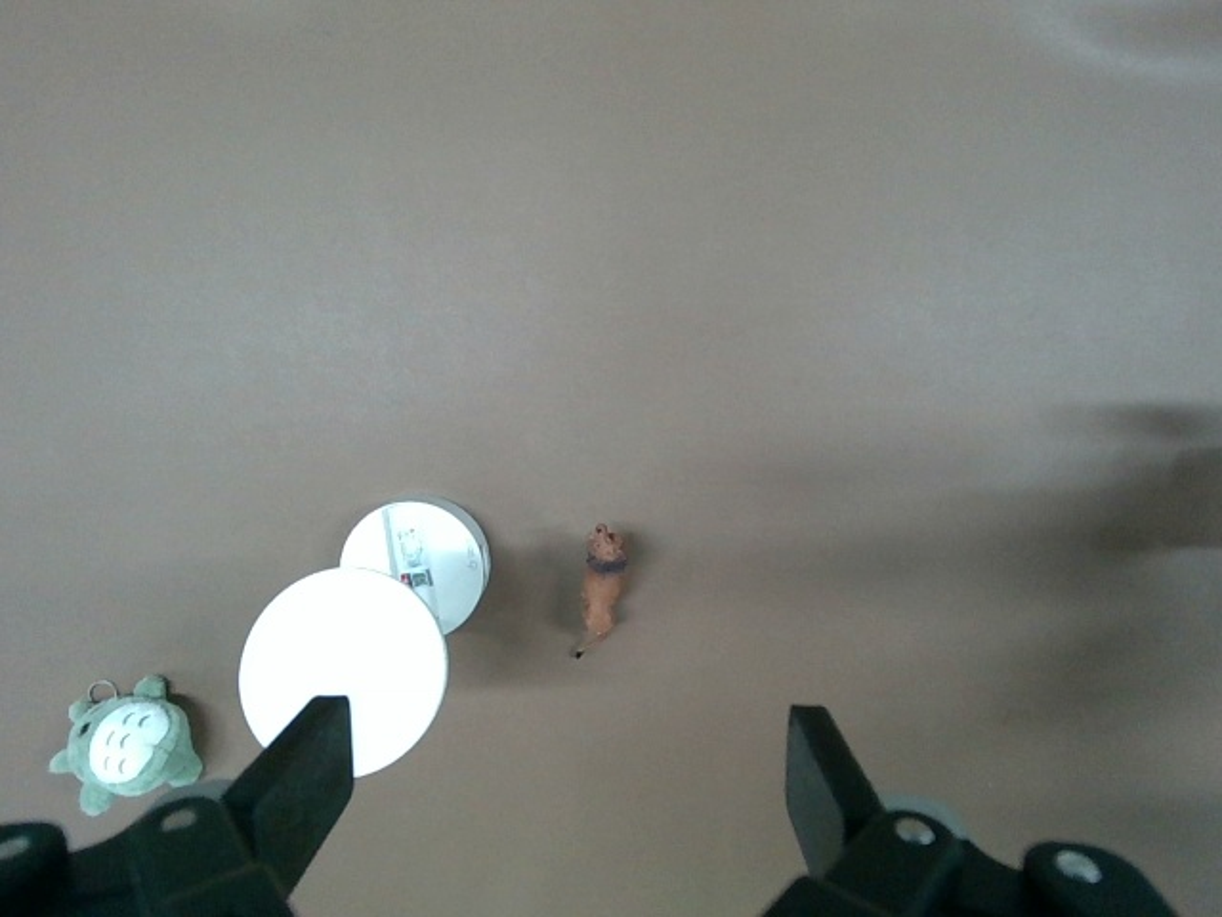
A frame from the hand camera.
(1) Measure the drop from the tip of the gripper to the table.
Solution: 18.6in
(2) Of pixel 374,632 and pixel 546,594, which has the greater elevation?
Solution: pixel 374,632
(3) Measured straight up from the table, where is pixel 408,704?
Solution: 8.8in
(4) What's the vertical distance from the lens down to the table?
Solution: 24.8in
